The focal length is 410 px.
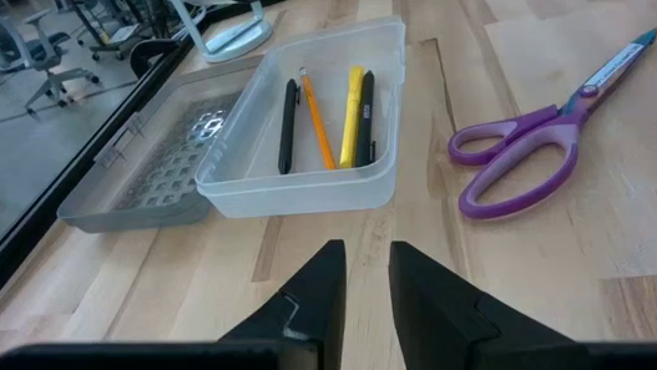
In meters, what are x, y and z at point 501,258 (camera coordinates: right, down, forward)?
(0.088, 0.037, 0.204)

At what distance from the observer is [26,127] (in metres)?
3.538

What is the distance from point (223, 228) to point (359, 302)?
12.5 centimetres

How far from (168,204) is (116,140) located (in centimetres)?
14.6

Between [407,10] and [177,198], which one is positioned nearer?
[177,198]

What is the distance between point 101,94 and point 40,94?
27.11 inches

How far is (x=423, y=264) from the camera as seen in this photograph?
88 millimetres

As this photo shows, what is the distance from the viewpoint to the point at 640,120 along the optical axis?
239 mm

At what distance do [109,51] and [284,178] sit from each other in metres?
4.340

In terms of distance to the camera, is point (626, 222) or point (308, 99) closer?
point (626, 222)

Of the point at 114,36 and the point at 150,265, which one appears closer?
the point at 150,265

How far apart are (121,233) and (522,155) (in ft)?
0.997

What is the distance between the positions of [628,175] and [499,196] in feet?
0.219

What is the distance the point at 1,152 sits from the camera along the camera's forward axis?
130.03 inches

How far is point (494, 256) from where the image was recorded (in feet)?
0.678

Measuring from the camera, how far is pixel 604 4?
345mm

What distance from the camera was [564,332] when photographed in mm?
170

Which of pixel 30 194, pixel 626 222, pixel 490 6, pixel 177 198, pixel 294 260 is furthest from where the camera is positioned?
pixel 30 194

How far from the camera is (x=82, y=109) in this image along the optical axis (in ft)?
11.266

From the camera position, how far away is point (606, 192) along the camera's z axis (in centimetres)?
21.2

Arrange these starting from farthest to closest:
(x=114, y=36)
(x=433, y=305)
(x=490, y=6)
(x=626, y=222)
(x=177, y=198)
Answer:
(x=114, y=36)
(x=490, y=6)
(x=177, y=198)
(x=626, y=222)
(x=433, y=305)

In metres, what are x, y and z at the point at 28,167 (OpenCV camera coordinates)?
(-2.173, -0.126, 2.900)

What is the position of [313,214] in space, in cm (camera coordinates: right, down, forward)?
(-1.0, 2.0, 27.1)
